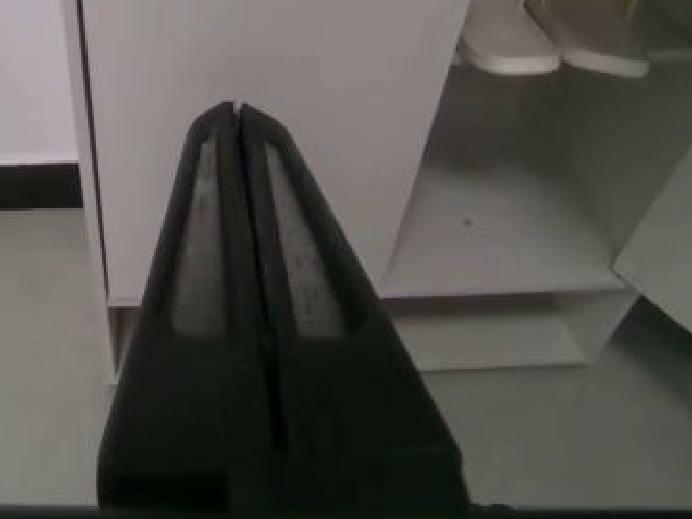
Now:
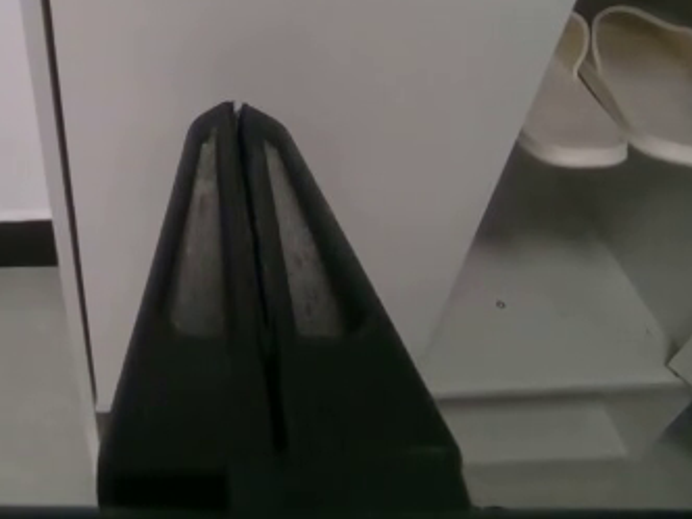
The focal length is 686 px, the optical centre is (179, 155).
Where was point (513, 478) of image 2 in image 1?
[481, 378]
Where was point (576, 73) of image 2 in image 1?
[522, 4]
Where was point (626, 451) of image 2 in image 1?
[581, 355]
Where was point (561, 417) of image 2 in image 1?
[524, 328]
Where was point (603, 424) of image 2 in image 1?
[561, 332]
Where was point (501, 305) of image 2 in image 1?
[467, 221]
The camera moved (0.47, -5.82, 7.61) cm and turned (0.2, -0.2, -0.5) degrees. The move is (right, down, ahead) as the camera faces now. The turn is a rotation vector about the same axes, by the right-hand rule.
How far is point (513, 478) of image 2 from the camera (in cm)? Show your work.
Match in image 1: (481, 378)
Lens distortion: small
Without the rotation = (481, 378) rotated by (-0.2, 0.2, 0.5) degrees = (482, 384)
Parallax in y = 384 - 478 = -94 px
Pixels from centre = 384 - 155 = 229 px
Depth = (focal length · move down - pixels from centre · move ahead) / parallax = (686 · (-5.82) - 229 · 7.61) / (-94) = (-3992.52 - 1742.69) / (-94) = -5735.21 / (-94) = 61.0 cm
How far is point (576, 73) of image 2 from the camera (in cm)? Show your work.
Match in image 1: (522, 4)
Lens distortion: small
Without the rotation = (522, 4) rotated by (-0.2, 0.2, 0.5) degrees = (526, 9)
Parallax in y = 9 - 73 = -64 px
Pixels from centre = 9 - 155 = -146 px
Depth = (focal length · move down - pixels from centre · move ahead) / parallax = (686 · (-5.82) - (-146) · 7.61) / (-64) = (-3992.52 - (-1111.06)) / (-64) = -2881.46 / (-64) = 45.0 cm
